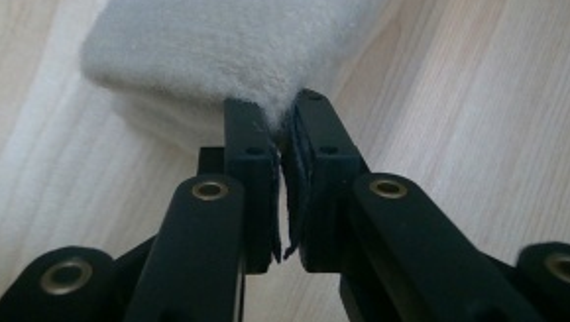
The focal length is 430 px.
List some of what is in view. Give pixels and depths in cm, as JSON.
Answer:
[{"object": "cloth", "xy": [250, 4], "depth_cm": 12.8}]

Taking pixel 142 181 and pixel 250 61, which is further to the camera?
pixel 142 181

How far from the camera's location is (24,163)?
15.4 centimetres

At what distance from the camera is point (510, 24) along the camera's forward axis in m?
0.188

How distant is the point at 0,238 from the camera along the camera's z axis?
14.9cm

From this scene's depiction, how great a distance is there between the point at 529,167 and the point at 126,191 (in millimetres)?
157

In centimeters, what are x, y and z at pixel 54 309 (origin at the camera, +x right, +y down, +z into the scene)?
(-3.0, 1.9, 5.3)

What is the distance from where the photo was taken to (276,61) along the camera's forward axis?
11.0 cm

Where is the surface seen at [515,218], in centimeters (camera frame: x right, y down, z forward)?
(8.7, 2.2, 17.3)

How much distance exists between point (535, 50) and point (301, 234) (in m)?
0.154

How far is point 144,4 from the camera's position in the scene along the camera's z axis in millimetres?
120

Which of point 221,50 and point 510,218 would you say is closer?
point 221,50

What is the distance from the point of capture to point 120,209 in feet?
0.511

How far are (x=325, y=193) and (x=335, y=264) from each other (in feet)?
0.051

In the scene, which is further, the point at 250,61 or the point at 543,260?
the point at 250,61

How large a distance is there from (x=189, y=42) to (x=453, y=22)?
4.92 inches

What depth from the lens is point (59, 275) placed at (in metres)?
0.059

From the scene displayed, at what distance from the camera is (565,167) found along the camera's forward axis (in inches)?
7.04
